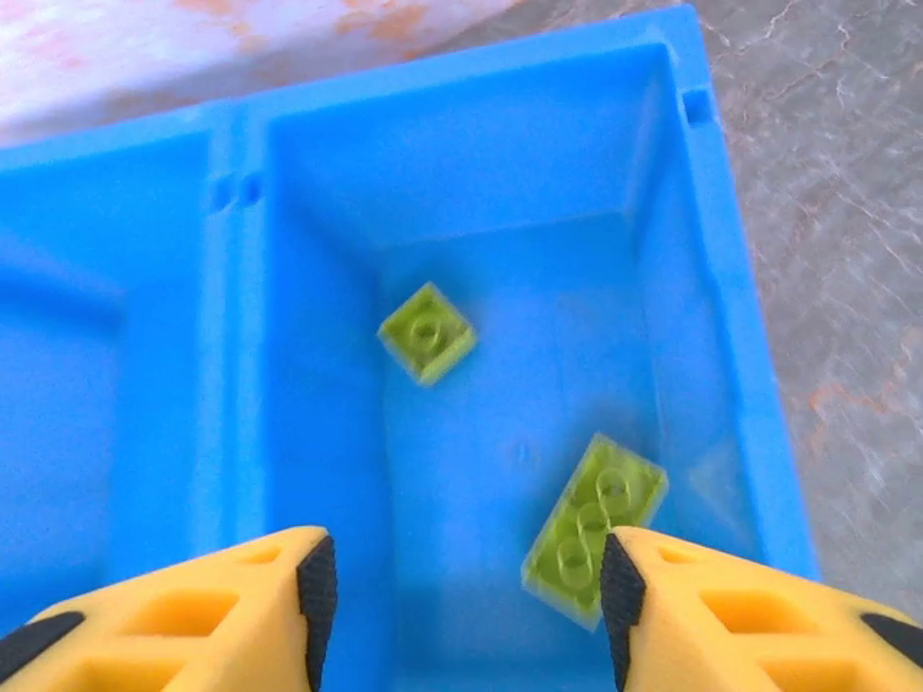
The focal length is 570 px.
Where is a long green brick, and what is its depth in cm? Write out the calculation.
Position in the image: (594, 531)
Edges: (554, 606), (632, 453)
Span in pixels = √((632 - 554)² + (606 - 453)²) = 172 px
True span ≈ 6.7 cm
Depth = focal length × true span / span in pixels = 570 × 6.7 / 172 = 22.2 cm
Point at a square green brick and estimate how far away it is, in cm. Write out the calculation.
Position in the image: (426, 333)
Edges: (401, 306), (454, 365)
Span in pixels = √((454 - 401)² + (365 - 306)²) = 79 px
True span ≈ 3.6 cm
Depth = focal length × true span / span in pixels = 570 × 3.6 / 79 = 26.0 cm
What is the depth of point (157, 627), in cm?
6.8
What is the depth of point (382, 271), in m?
0.29
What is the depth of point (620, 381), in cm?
25.5
